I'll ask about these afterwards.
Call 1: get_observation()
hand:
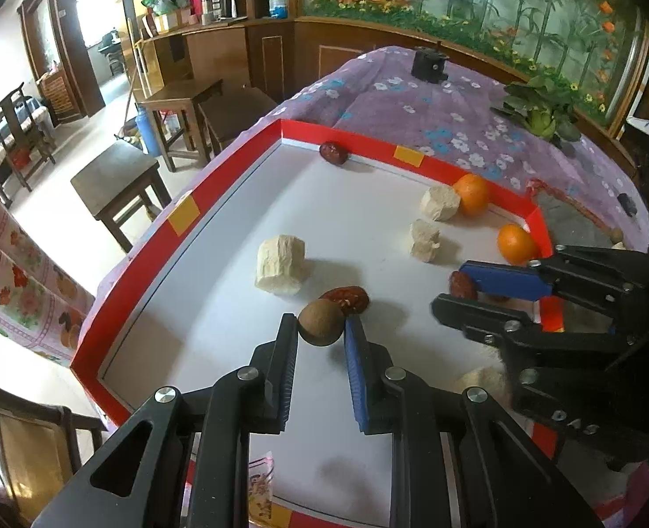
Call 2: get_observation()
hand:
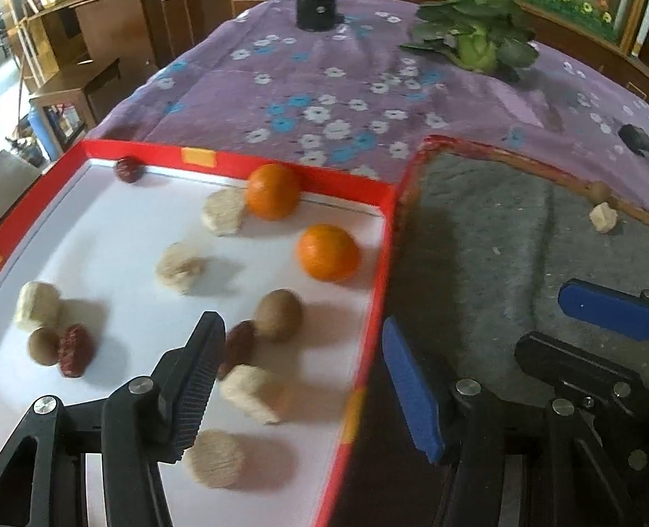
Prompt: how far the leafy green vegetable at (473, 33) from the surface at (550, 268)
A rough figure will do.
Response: approx. 30 cm

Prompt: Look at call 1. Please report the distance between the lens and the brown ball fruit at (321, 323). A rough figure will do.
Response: approx. 11 cm

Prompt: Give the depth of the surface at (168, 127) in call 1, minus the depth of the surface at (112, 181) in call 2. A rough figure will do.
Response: 116 cm

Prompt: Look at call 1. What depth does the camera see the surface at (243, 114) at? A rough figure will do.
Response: approx. 86 cm

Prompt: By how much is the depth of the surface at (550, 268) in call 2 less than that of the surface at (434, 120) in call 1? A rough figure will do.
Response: 10 cm

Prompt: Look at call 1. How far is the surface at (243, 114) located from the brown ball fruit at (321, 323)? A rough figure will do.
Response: approx. 99 cm

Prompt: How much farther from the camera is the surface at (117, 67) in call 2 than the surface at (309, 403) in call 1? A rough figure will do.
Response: 86 cm

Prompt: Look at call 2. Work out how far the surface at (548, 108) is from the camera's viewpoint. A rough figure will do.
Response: approx. 31 cm

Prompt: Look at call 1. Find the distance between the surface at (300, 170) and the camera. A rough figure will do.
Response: approx. 22 cm

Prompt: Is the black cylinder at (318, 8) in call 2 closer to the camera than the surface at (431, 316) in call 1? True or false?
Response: false

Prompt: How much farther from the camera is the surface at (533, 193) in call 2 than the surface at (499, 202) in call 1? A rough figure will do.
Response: 3 cm

